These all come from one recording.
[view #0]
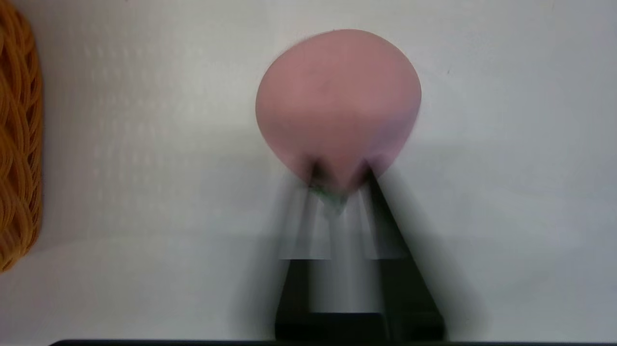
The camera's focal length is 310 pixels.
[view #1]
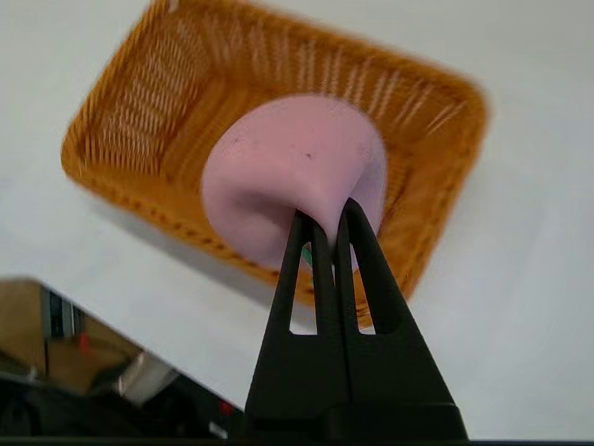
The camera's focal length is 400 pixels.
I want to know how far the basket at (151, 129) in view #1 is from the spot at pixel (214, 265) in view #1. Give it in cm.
14 centimetres

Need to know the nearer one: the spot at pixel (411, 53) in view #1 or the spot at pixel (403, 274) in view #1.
the spot at pixel (403, 274) in view #1

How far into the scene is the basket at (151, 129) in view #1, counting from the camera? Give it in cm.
36 centimetres

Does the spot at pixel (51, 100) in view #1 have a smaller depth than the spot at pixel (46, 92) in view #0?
no

